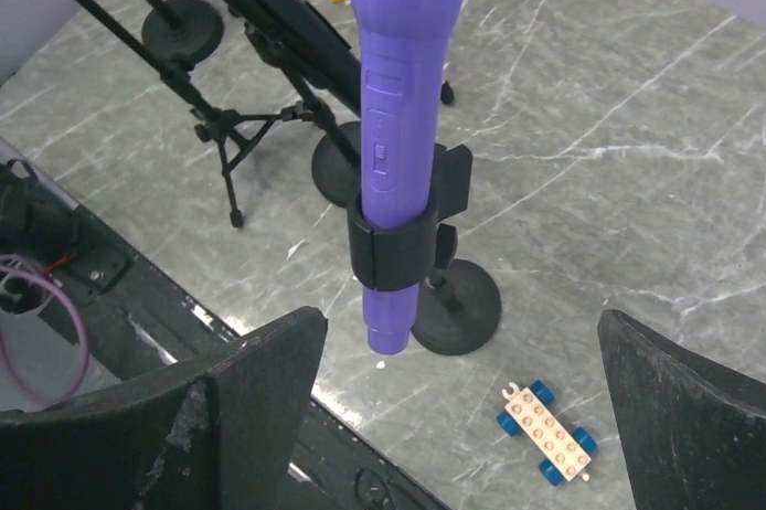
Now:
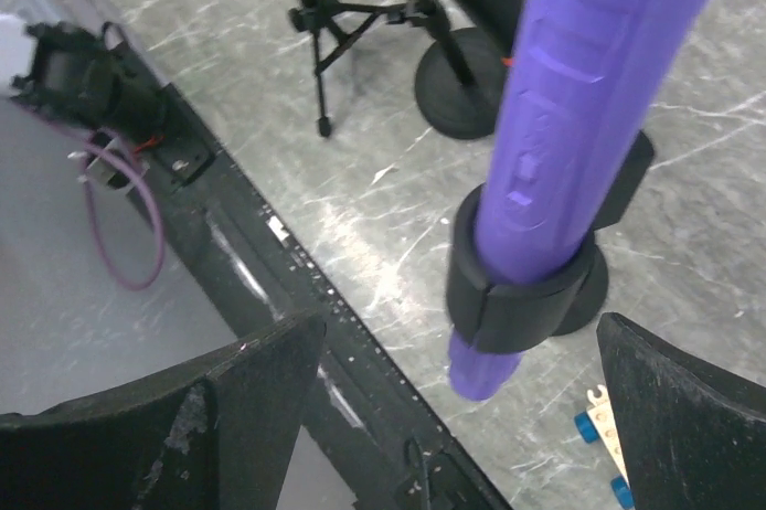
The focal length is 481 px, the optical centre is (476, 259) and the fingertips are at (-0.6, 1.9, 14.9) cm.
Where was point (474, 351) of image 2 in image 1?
[378, 299]
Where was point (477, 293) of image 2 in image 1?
[367, 235]
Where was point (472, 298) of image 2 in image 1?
[365, 244]
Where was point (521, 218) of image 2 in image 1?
[384, 183]
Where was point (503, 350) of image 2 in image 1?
[396, 286]
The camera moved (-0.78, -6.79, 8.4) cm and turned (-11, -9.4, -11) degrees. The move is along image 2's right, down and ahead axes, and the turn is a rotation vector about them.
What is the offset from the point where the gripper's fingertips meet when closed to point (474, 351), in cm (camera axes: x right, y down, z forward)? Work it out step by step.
In image 1: (378, 299)
Lens distortion: small
Without the rotation = (378, 299) rotated by (11, 9.4, 11) degrees = (461, 195)
Parallax in y = 195 − 351 = -156 px
Pixels from centre = 195 − 259 = -64 px
Depth = (focal length × move down − pixels from centre × move ahead) / parallax = (481 × (-6.79) − (-64) × 8.4) / (-156) = (-3265.99 − (-537.6)) / (-156) = -2728.39 / (-156) = 17.5 cm
Right of the camera = (x − centre x) × depth / focal length = (474 − 476) × 17.5 / 481 = -0.1 cm
Down from the camera = (y − centre y) × depth / focal length = (351 − 259) × 17.5 / 481 = 3.3 cm
Offset = (right, down, depth) − fingertips = (-0.1, 3.3, 17.5) − (-0.6, 1.9, 14.9) = (0.5, 1.4, 2.6) cm
Between the fingers? no
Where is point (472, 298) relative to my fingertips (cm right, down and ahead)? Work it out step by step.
In image 1: (365, 244)
Lens distortion: small
Without the rotation = (365, 244) rotated by (11, 9.4, 11) degrees = (457, 138)
Parallax in y = 138 − 298 = -160 px
Pixels from centre = 138 − 259 = -121 px
Depth = (focal length × move down − pixels from centre × move ahead) / parallax = (481 × (-6.79) − (-121) × 8.4) / (-160) = (-3265.99 − (-1016.4)) / (-160) = -2249.59 / (-160) = 14.1 cm
Right of the camera = (x − centre x) × depth / focal length = (472 − 476) × 14.1 / 481 = -0.1 cm
Down from the camera = (y − centre y) × depth / focal length = (298 − 259) × 14.1 / 481 = 1.1 cm
Offset = (right, down, depth) − fingertips = (-0.1, 1.1, 14.1) − (-0.6, 1.9, 14.9) = (0.5, -0.8, -0.8) cm
Between the fingers? maybe
